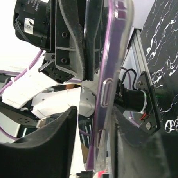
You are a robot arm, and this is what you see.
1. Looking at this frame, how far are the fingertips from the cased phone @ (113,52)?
7.0 cm in a straight line.
